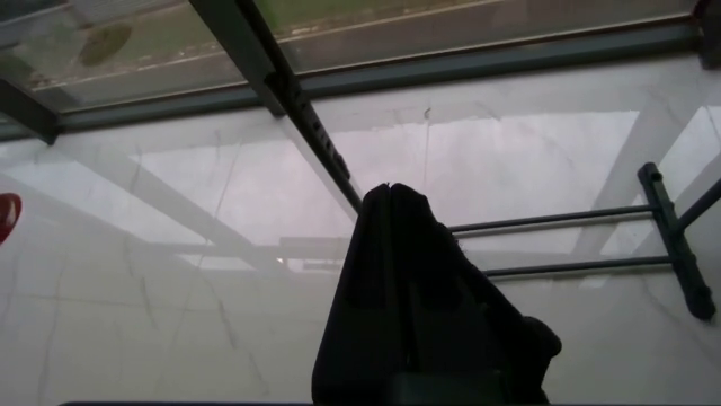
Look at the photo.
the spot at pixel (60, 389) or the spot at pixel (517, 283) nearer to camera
the spot at pixel (517, 283)
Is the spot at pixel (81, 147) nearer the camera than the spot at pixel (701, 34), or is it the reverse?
the spot at pixel (701, 34)
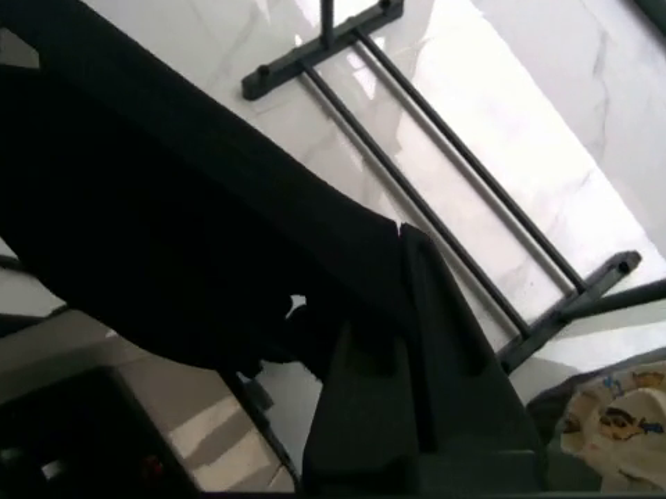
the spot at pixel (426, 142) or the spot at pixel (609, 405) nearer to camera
the spot at pixel (609, 405)
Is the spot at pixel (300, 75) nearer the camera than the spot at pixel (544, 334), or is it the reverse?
the spot at pixel (544, 334)
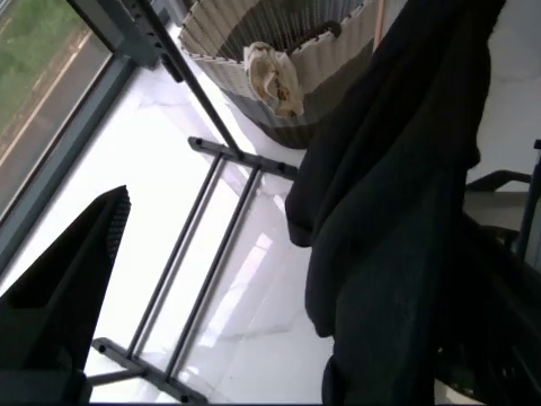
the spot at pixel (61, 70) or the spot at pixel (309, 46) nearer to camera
the spot at pixel (309, 46)
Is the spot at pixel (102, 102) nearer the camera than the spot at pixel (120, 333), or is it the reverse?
the spot at pixel (120, 333)
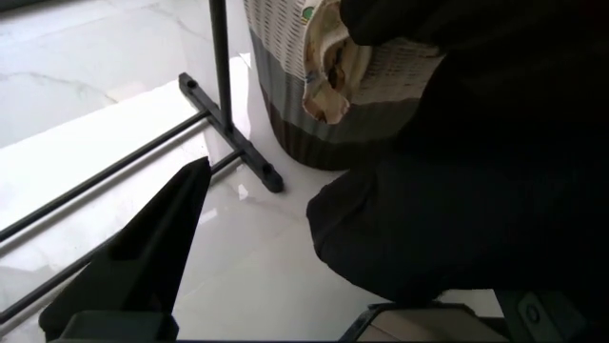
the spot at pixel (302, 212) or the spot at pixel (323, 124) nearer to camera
the spot at pixel (323, 124)
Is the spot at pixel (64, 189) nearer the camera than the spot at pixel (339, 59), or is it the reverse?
the spot at pixel (339, 59)
